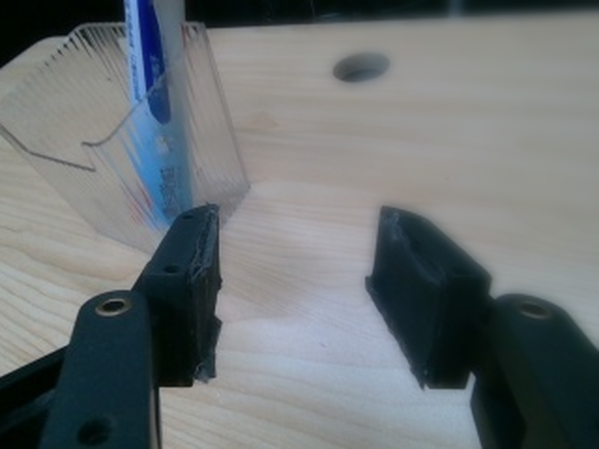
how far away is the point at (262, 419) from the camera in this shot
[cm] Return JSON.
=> {"estimate_cm": 18.8}
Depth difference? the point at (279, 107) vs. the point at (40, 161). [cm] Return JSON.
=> {"estimate_cm": 12.7}
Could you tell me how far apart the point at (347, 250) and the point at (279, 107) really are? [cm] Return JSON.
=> {"estimate_cm": 16.5}
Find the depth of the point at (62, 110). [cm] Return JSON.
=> {"estimate_cm": 25.3}
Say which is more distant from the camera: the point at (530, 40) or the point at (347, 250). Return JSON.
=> {"estimate": "point at (530, 40)"}
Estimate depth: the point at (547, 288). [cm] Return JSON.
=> {"estimate_cm": 20.6}
